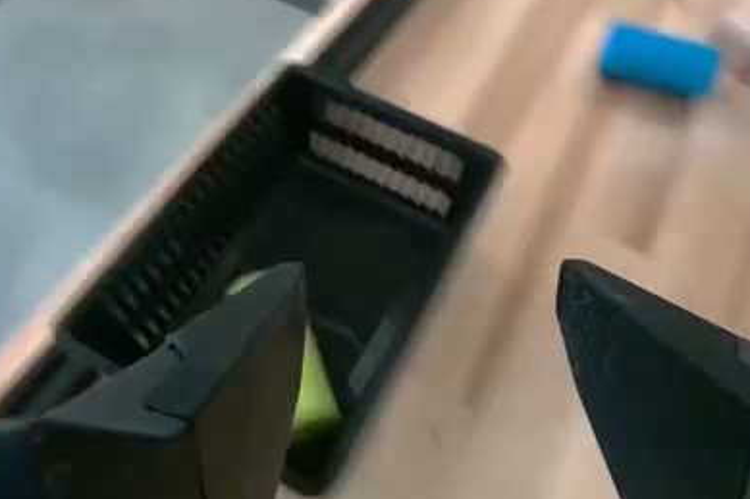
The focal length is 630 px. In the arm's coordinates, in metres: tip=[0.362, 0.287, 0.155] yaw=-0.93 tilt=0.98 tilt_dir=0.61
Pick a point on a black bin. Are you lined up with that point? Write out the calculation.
Black bin: pixel (268, 249)
Where the gripper would land, going straight down: (392, 482)
Error right in the image ≈ -0.058 m
Error up in the image ≈ 0.101 m
Image right, in the arm's axes = (cos(yaw), sin(yaw)) = (cos(-0.93), sin(-0.93)) = (0.598, -0.802)
Image up, in the arm's axes = (-sin(yaw), cos(yaw)) = (0.802, 0.598)
Move = error right × image right + error up × image up = -0.058 × (0.598, -0.802) + 0.101 × (0.802, 0.598) = (0.046, 0.107) m
Target = tip + move = (0.362, 0.287) + (0.046, 0.107) = (0.408, 0.394) m
Length of the move = √(0.046² + 0.107²) = 0.116 m
Lined up (within 0.02 m)? 0.116 ≥ 0.02, so no
